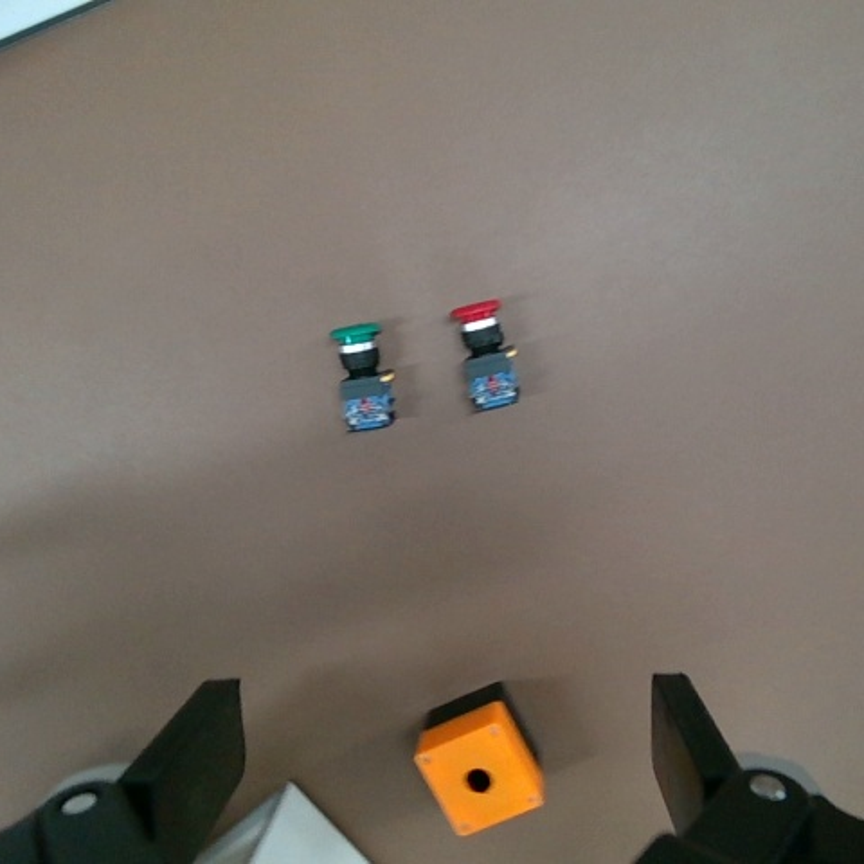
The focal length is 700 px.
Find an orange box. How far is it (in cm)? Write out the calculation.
Position in the image: (476, 756)
Endpoints: (449, 704), (505, 819)
Size in pixels = sqrt((505 - 449)^2 + (819 - 704)^2) = 128 px
Actual size ≈ 9.7 cm
Depth = focal length * actual size / size in pixels = 700 * 9.7 / 128 = 53.0 cm
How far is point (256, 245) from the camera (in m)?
0.536
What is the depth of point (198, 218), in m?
0.535
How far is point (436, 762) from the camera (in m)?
0.535
